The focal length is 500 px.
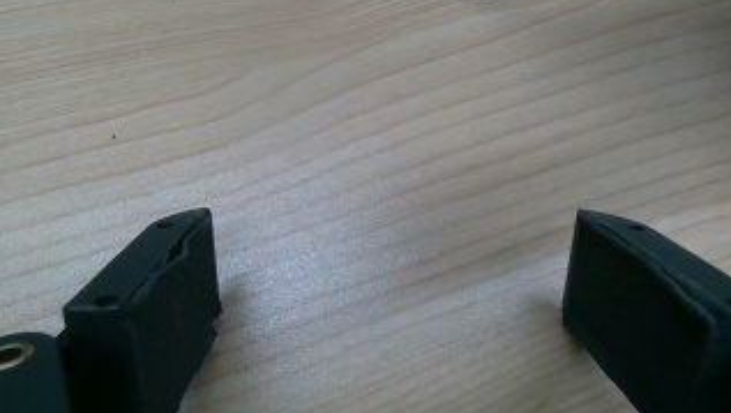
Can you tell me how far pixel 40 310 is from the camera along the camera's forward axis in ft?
0.332

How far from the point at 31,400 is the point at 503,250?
91 mm

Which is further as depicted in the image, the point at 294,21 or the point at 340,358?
the point at 294,21

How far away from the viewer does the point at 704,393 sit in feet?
0.215

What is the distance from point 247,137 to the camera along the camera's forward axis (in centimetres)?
12.6

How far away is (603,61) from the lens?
144mm

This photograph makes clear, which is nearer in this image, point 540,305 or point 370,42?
point 540,305

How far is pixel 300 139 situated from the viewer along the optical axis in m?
0.126

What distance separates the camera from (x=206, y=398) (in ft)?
0.310

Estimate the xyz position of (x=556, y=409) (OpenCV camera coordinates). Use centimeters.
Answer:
(3.6, 3.9, 9.7)

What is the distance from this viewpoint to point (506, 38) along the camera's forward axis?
14.7cm

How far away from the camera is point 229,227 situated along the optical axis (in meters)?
0.113

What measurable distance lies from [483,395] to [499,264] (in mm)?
29

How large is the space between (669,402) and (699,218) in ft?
0.214

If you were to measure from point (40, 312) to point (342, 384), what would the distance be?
0.213 ft

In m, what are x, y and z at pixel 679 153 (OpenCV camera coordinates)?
(0.078, -0.013, 0.129)

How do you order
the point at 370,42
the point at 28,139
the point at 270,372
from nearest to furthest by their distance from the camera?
the point at 270,372 → the point at 28,139 → the point at 370,42

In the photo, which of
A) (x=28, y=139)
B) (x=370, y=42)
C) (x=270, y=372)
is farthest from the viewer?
(x=370, y=42)

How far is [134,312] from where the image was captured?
0.061 metres

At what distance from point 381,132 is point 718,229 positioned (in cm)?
8.1

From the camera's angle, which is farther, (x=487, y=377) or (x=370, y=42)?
(x=370, y=42)

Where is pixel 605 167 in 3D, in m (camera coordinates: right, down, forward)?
(0.059, -0.010, 0.126)

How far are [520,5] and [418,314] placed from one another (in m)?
0.103
